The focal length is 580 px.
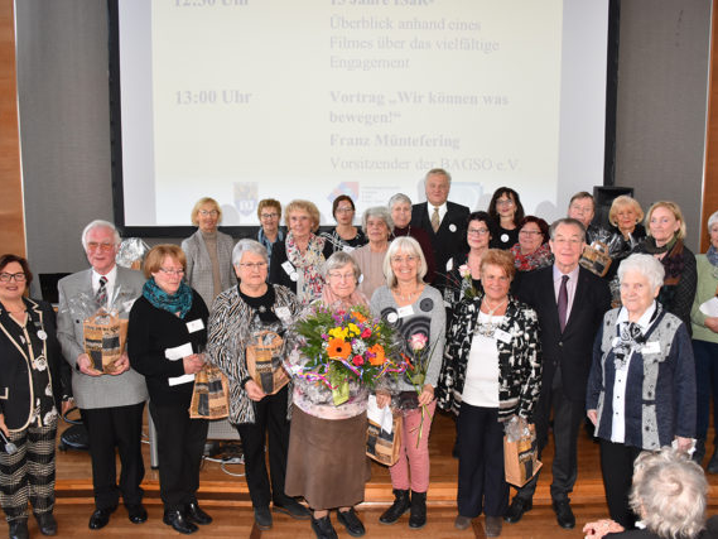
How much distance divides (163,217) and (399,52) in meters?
3.03

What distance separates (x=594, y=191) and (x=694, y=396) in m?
3.64

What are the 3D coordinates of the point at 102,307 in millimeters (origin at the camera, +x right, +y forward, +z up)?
(-1426, 3212, -211)

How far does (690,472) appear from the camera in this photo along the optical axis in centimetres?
175

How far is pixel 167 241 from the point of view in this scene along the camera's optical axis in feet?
20.7

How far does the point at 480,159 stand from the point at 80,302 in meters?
4.27

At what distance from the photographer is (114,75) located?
593 centimetres

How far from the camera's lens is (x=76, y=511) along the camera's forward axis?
143 inches

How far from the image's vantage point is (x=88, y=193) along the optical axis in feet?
20.5

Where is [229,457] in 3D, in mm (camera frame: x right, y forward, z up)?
(-935, 4148, -1353)

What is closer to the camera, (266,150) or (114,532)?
(114,532)

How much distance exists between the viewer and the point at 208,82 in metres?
5.98

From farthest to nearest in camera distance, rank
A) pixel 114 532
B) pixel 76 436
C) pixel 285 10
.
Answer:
pixel 285 10 > pixel 76 436 > pixel 114 532

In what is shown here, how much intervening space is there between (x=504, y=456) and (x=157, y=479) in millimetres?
2278

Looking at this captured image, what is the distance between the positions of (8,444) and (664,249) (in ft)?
12.9

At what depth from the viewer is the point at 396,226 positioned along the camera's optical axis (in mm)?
4300

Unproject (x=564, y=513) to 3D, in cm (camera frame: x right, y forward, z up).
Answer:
(123, 345, -146)

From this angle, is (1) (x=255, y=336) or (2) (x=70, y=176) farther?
(2) (x=70, y=176)

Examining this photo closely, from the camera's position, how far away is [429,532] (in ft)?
11.2

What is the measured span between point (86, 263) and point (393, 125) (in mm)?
3664

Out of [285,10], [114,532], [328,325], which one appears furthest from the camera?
[285,10]

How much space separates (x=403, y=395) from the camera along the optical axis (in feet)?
10.4

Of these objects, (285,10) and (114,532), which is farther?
(285,10)
